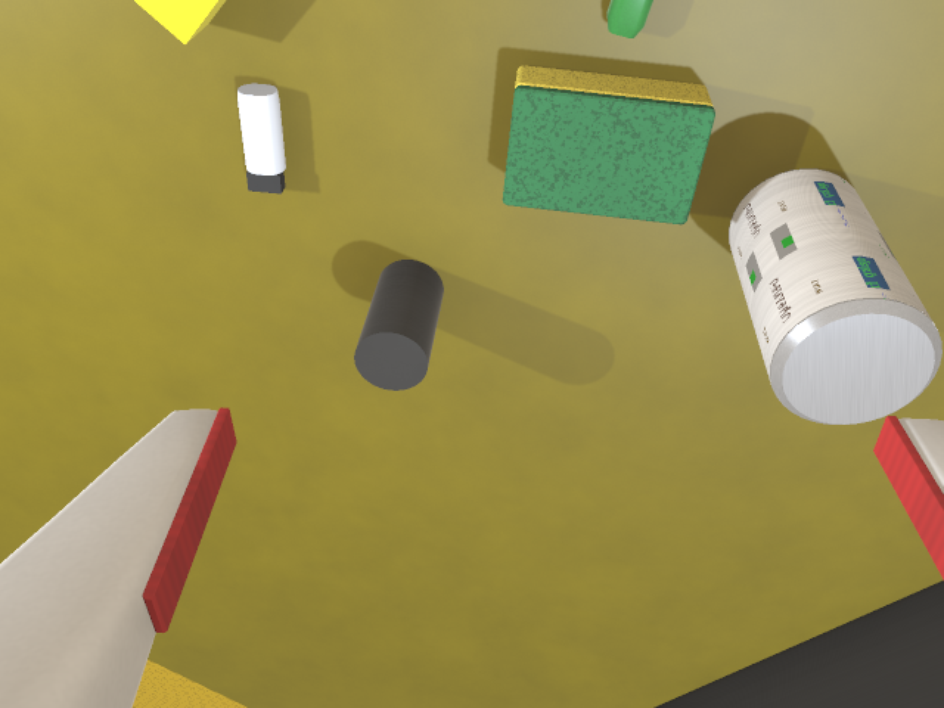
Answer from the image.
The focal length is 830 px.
The cylinder located at (400, 326) sideways from the fingers: how far? Round it. Write numbers in words.
Left by five centimetres
How far in front of the tool tip does the cylinder located at (400, 326) sit along the gripper's axis, ignoring sideways offset? Round it. Write numbers in words.
Twenty-six centimetres
Along the gripper's forward direction, how far do the fingertips have left to the sponge located at (606, 145)? Round it. Write numbers in words.
Twenty-eight centimetres
Need the left-right offset of the plug located at (261, 137) wrt the fingertips. Round it. Write numbers in words.
Left by twelve centimetres
In this wrist-cam shot, is the can located at (829, 301) on the left or the right side of the fingers?
Right
Give me the side offset to the sponge located at (606, 145), measured from the fingertips. Round it. Write numbers in words.
Right by five centimetres
